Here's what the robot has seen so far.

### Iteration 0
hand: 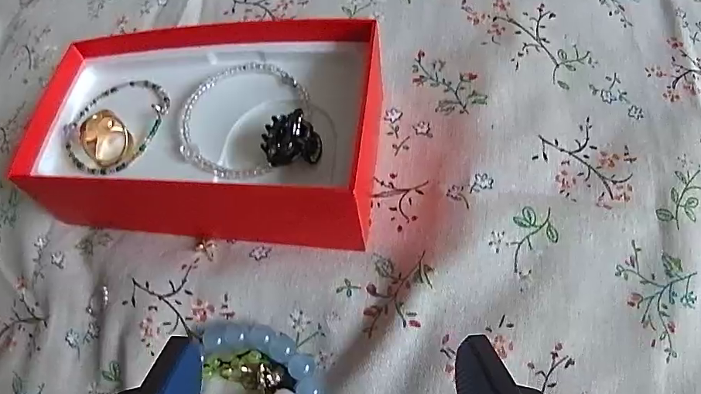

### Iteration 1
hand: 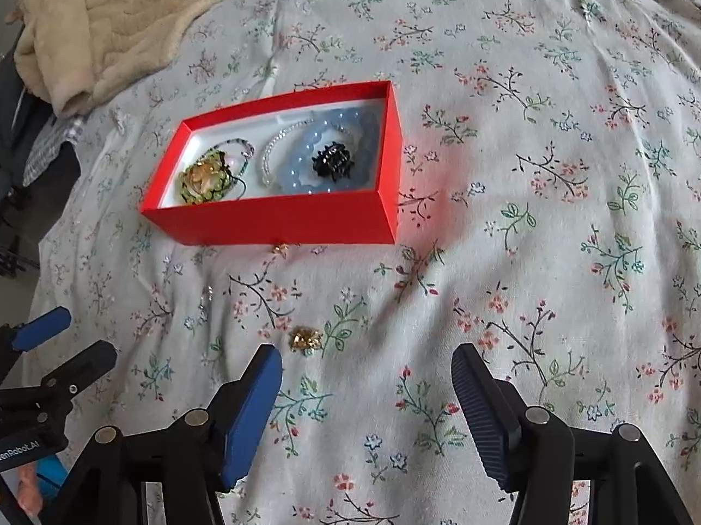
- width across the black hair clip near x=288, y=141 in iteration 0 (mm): 24
